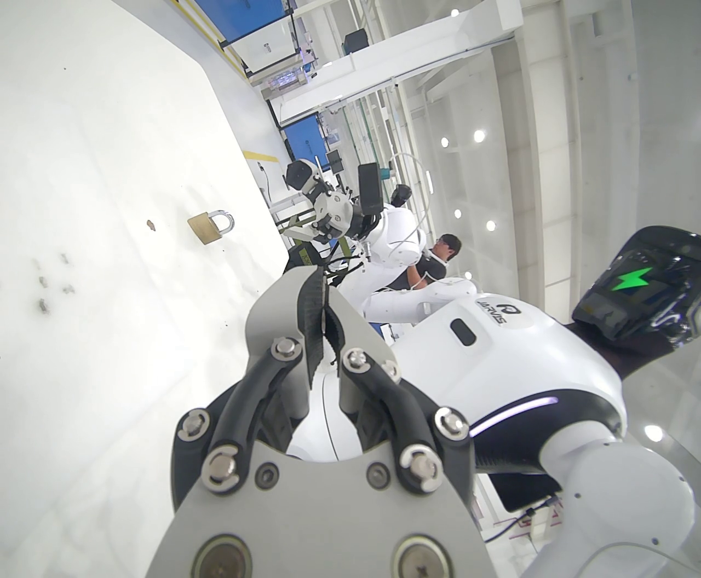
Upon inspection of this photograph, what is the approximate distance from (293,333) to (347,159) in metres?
6.099

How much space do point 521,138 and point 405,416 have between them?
15.512 feet

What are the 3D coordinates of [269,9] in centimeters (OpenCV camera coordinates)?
(-78.6, -355.3, 302.9)

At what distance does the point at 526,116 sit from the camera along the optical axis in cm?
319.5

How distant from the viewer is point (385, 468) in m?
0.061

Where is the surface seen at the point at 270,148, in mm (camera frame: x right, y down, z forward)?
(-1002, -2349, 4236)

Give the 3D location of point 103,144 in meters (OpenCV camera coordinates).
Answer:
(-0.257, -0.166, 0.275)

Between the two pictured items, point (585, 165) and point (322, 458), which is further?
point (585, 165)

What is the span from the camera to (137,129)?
0.341 metres

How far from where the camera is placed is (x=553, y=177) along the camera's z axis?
320.4 cm

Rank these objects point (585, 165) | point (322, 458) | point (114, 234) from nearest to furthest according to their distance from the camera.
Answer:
1. point (114, 234)
2. point (322, 458)
3. point (585, 165)

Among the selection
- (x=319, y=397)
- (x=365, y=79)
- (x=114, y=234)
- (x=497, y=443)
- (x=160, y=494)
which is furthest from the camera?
(x=365, y=79)

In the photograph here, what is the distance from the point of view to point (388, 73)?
11.904 ft

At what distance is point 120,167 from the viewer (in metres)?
0.292

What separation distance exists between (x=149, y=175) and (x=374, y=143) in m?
5.902

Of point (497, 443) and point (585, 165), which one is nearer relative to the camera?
point (497, 443)

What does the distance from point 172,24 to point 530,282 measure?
5630mm

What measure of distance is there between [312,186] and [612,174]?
3711 mm

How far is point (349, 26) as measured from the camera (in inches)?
162.57

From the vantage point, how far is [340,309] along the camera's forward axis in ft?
0.375

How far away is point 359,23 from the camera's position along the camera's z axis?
4133mm

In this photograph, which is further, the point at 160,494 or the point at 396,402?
the point at 160,494

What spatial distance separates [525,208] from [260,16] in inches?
176.50
